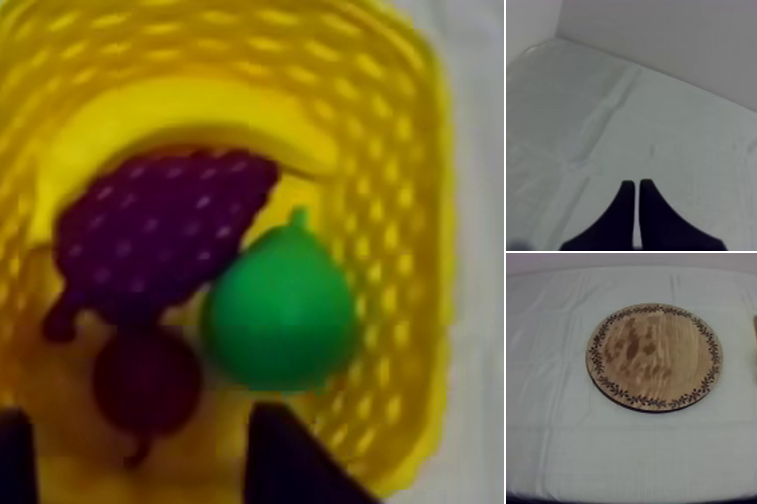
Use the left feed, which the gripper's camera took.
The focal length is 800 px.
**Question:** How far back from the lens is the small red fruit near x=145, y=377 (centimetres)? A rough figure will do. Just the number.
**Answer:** 34

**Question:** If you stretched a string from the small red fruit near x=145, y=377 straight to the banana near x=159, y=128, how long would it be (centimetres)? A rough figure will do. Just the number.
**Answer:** 11

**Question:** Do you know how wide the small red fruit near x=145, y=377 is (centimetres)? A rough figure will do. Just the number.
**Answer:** 5

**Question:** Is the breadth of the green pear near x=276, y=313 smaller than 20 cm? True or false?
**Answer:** true

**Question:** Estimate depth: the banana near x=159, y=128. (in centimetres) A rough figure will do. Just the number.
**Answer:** 35

